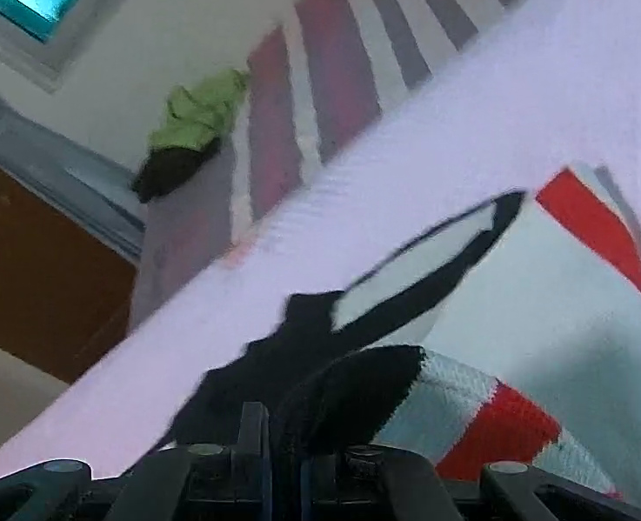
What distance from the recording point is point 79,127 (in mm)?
1939

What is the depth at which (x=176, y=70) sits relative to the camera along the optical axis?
72.96 inches

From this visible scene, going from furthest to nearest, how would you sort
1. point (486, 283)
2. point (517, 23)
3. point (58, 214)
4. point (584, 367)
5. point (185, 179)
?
point (58, 214) → point (185, 179) → point (517, 23) → point (486, 283) → point (584, 367)

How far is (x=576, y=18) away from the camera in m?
0.362

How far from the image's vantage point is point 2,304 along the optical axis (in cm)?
235.4

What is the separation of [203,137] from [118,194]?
557mm

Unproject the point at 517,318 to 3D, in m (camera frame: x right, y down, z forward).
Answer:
(0.081, 0.024, 0.261)

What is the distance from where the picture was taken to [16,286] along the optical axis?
2299mm

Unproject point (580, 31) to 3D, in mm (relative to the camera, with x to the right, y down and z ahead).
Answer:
(156, -136, 352)

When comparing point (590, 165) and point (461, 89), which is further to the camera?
point (461, 89)

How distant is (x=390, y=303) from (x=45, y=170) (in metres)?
1.767

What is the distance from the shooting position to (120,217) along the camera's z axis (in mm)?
1962

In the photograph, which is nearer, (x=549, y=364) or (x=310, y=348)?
(x=549, y=364)

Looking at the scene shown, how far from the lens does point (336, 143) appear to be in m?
1.110

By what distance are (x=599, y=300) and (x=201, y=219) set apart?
3.988 feet

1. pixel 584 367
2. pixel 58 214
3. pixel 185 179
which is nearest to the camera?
pixel 584 367

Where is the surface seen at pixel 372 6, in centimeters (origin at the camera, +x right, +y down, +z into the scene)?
(11.3, -53.1, 129.8)

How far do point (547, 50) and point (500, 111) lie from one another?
1.98 inches

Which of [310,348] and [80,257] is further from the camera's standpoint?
[80,257]

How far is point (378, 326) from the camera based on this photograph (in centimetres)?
34.3

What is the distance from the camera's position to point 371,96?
1.095 metres

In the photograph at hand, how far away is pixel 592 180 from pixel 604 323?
0.245ft

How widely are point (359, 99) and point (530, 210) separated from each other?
88.4cm
